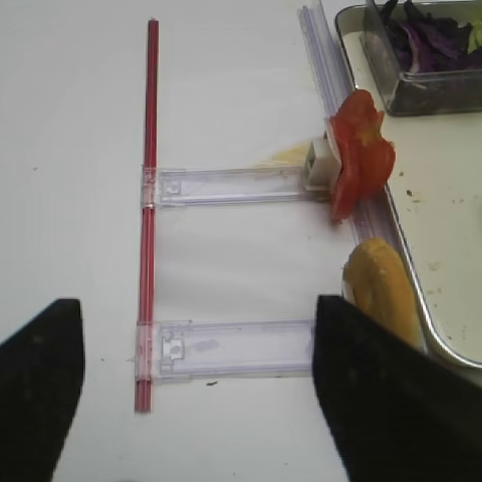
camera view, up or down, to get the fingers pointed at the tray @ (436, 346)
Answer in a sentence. It has to go down to point at the tray @ (436, 346).
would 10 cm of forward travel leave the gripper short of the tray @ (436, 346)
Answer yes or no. yes
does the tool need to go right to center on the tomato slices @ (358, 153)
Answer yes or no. yes
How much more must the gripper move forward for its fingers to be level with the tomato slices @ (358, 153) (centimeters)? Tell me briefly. 25.1 cm along the approach axis.
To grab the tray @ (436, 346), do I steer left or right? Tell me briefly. Right!
